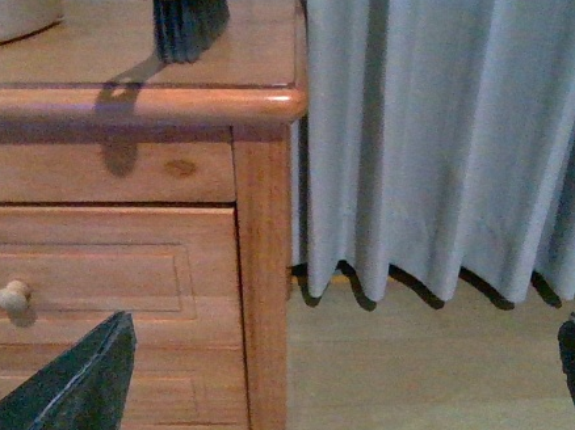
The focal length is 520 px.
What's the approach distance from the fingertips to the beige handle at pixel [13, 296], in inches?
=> 10.6 in.
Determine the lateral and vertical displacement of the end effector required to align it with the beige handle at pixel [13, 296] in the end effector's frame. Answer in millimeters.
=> Left: 252 mm, down: 212 mm.
